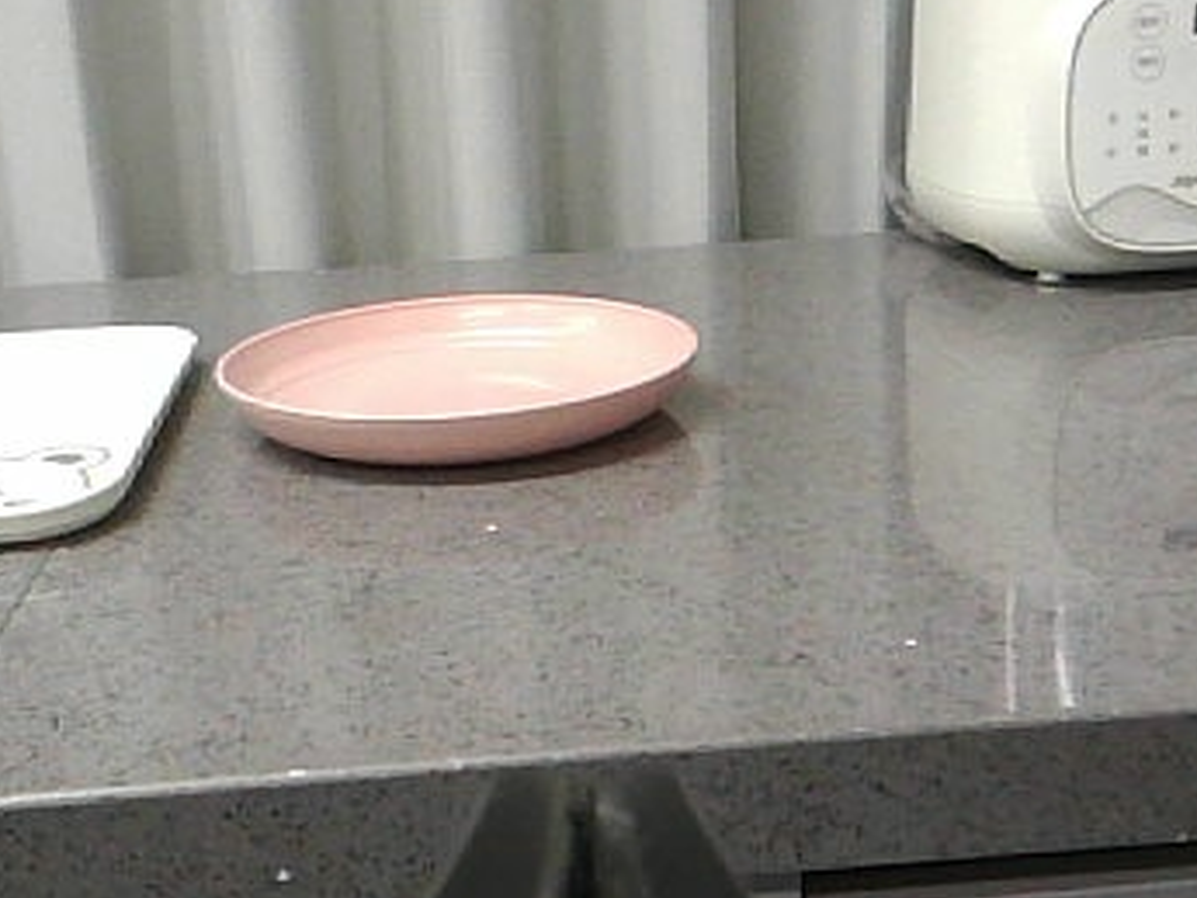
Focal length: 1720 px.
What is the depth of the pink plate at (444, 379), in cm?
70.0
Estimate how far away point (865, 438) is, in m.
0.66
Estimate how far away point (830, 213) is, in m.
1.10
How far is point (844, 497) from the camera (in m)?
0.60
